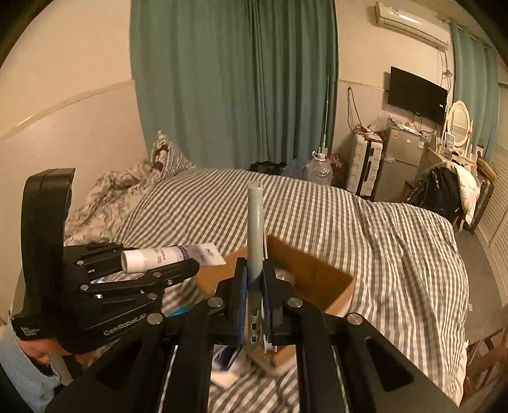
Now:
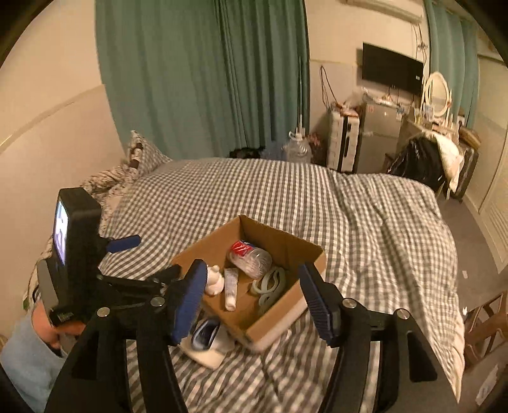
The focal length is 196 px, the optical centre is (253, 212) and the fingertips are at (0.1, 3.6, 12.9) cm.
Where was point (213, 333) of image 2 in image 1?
[233, 354]
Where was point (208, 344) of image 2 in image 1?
[227, 366]
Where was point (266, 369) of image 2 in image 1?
[280, 392]
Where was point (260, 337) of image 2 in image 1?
[283, 362]
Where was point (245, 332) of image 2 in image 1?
[272, 357]
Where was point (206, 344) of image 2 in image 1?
[225, 365]
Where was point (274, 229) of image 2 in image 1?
[300, 251]
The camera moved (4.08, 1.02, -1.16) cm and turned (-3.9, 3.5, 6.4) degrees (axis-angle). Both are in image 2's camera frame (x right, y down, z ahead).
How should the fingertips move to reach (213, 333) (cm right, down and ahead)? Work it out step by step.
In image 1: (233, 354)
Lens distortion: too large to triangulate
Estimated depth: about 24.2 cm
Right of the camera: about -5.9 cm
Down from the camera: about 17.5 cm
Offset = (right, down, depth) - fingertips = (-5.9, 17.5, 24.2) - (0.1, 3.6, 12.9) = (-6.0, 13.9, 11.3) cm
Between the fingers? no
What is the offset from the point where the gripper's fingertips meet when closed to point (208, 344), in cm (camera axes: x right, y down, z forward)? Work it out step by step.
In image 1: (227, 366)
Lens distortion: too large to triangulate
Estimated depth: about 23.1 cm
Right of the camera: about -6.5 cm
Down from the camera: about 19.0 cm
Offset = (right, down, depth) - fingertips = (-6.5, 19.0, 23.1) - (0.1, 3.6, 12.9) = (-6.6, 15.4, 10.2) cm
Between the fingers? no
